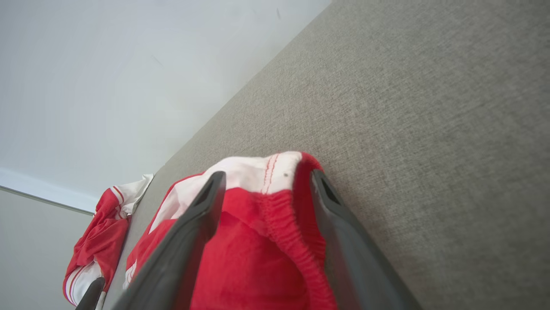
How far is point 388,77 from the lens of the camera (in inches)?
4.93

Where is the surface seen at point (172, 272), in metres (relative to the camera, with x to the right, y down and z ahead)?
(-0.030, 0.029, 0.062)

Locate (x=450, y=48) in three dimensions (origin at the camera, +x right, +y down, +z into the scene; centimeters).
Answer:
(9.0, -6.3, 10.5)

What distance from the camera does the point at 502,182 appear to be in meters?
0.074

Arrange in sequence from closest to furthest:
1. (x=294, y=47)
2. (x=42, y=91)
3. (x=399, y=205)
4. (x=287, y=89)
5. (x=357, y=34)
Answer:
1. (x=399, y=205)
2. (x=357, y=34)
3. (x=287, y=89)
4. (x=294, y=47)
5. (x=42, y=91)

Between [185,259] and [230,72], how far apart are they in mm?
497

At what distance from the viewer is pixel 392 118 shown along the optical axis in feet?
0.371

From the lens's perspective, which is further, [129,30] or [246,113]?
[129,30]

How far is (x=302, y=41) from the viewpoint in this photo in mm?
230

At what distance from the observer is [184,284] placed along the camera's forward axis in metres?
0.063

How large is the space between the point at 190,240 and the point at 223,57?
47.9 centimetres

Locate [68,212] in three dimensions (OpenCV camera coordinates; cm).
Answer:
(-90.7, 18.0, 89.7)

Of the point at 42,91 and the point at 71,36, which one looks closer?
the point at 71,36

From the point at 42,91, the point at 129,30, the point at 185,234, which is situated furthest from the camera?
the point at 42,91

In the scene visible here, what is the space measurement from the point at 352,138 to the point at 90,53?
2.024ft

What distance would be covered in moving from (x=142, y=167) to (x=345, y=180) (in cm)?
86.0

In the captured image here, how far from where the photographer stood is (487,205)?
75 mm

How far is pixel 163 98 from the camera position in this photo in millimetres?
546

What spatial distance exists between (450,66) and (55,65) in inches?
29.42

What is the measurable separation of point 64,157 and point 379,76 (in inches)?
40.81

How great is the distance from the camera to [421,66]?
0.370 feet

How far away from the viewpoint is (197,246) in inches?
2.92

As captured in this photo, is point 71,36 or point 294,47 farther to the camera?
point 71,36
